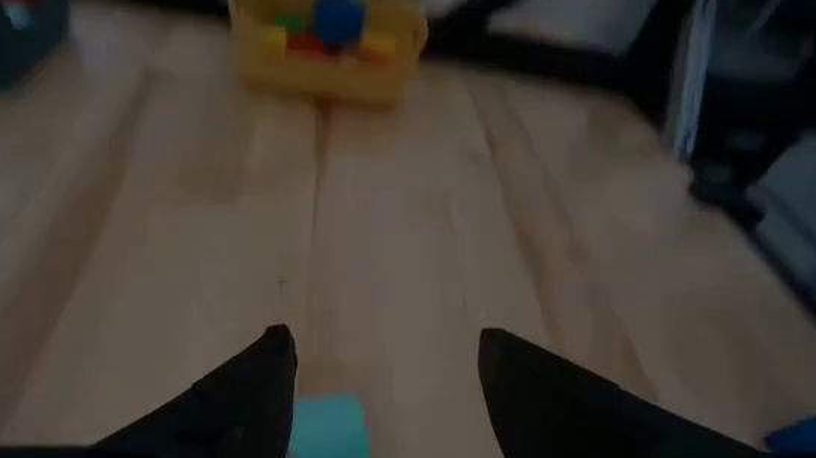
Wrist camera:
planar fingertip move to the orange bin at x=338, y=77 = 2.1 centimeters to the left; 6.7 centimeters up
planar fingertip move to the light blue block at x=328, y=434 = 1.9 centimeters to the left; 6.7 centimeters down
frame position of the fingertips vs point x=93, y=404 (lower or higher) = higher
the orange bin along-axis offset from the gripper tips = 30.6 centimeters
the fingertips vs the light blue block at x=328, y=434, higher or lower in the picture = higher
